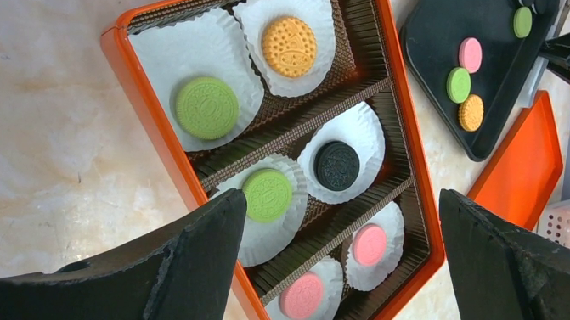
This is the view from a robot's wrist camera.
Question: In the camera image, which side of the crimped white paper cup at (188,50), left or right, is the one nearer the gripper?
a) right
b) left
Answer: a

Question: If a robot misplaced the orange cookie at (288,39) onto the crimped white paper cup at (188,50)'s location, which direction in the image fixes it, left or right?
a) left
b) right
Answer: b

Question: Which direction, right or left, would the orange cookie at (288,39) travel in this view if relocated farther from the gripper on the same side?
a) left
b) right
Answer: a

